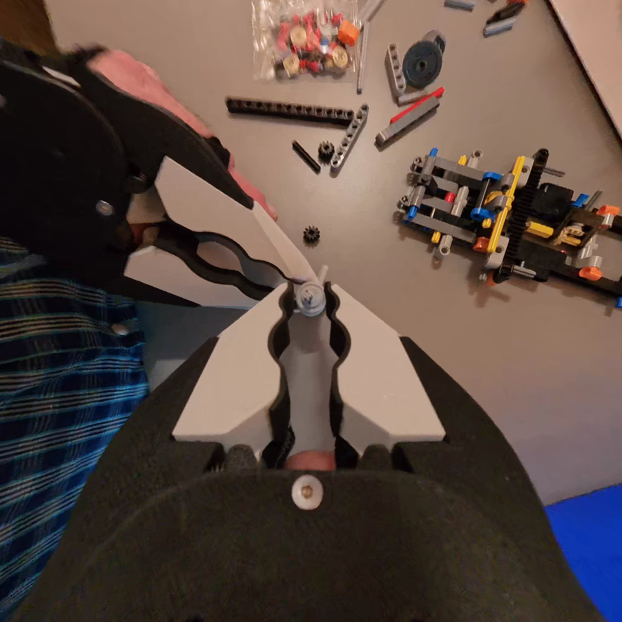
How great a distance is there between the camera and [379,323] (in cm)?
10.1

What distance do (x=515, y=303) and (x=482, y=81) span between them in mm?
178

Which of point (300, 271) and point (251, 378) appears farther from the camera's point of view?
point (300, 271)

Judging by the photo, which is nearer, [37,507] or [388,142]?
[37,507]

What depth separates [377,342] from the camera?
0.092 m

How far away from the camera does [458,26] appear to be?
212mm

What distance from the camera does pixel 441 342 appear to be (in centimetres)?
19.9

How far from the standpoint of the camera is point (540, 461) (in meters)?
0.190

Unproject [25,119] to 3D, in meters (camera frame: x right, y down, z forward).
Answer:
(-0.103, -0.069, 0.094)

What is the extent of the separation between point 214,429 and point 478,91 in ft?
0.965

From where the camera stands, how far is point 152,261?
13.7 centimetres

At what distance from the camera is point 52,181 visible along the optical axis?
4.20 inches

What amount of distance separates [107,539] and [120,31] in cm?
35.4

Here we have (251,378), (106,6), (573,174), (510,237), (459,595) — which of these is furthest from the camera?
(106,6)

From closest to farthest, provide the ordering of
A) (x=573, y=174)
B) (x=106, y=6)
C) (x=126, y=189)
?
(x=126, y=189) → (x=573, y=174) → (x=106, y=6)

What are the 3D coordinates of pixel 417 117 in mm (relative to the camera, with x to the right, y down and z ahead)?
(82, -149, 202)

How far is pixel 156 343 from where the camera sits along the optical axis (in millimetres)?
210

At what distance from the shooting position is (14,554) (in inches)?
5.36

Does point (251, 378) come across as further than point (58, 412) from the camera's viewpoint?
No

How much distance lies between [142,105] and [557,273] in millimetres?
262

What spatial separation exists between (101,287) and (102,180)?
5.8cm

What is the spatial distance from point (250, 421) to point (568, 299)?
24.8 centimetres

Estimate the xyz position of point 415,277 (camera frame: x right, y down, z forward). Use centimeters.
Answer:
(8.1, -2.6, 20.3)
